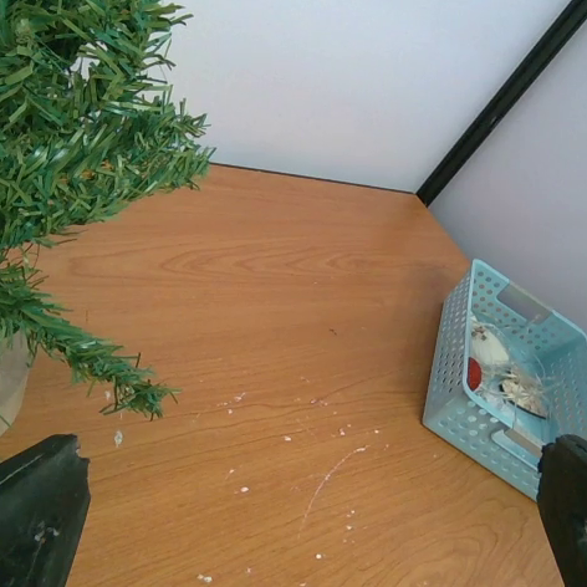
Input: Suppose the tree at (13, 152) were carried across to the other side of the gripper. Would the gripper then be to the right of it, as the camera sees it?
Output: no
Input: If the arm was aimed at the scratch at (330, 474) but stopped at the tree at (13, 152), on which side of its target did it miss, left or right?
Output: left
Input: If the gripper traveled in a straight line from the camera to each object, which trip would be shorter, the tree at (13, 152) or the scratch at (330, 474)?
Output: the tree
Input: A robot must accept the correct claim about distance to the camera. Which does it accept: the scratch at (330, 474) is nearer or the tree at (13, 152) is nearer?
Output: the tree is nearer
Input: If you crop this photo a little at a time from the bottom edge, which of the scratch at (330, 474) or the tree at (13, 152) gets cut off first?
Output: the scratch
